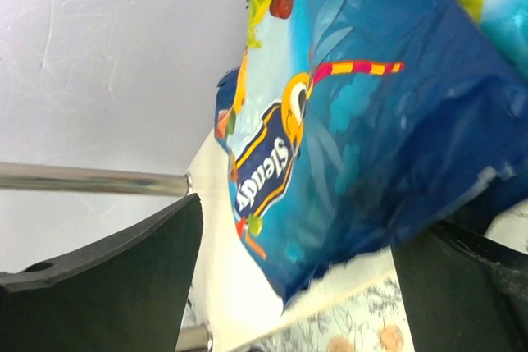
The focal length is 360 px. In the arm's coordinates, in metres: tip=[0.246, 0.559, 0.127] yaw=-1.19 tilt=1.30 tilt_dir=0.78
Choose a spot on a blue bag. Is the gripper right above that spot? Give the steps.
Blue bag: at (371, 122)
Going straight down, the gripper lands at: (296, 202)
Error right in the image ~ 0.054 m
Error up in the image ~ 0.018 m
Image right, in the arm's axes = (cos(yaw), sin(yaw)) = (cos(-1.19), sin(-1.19)) = (0.372, -0.928)
Image up, in the arm's axes = (-sin(yaw), cos(yaw)) = (0.928, 0.372)
Move = error right * image right + error up * image up = 0.054 * (0.372, -0.928) + 0.018 * (0.928, 0.372) = (0.037, -0.043) m
Goal = tip + move = (0.246, 0.559) + (0.037, -0.043) = (0.283, 0.516) m
Distance to move = sqrt(0.037**2 + (-0.043)**2) = 0.057 m
Lined up (within 0.02 m)? 0.057 >= 0.02, so no
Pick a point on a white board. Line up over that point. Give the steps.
White board: at (224, 270)
Going straight down, the gripper lands at: (296, 202)
Error right in the image ~ -0.177 m
Error up in the image ~ -0.043 m
Image right, in the arm's axes = (cos(yaw), sin(yaw)) = (cos(-1.19), sin(-1.19)) = (0.372, -0.928)
Image up, in the arm's axes = (-sin(yaw), cos(yaw)) = (0.928, 0.372)
Move = error right * image right + error up * image up = -0.177 * (0.372, -0.928) + (-0.043) * (0.928, 0.372) = (-0.106, 0.148) m
Goal = tip + move = (0.246, 0.559) + (-0.106, 0.148) = (0.140, 0.707) m
Distance to move = sqrt((-0.106)**2 + 0.148**2) = 0.182 m
Already lined up (within 0.02 m)? 0.182 >= 0.02, so no
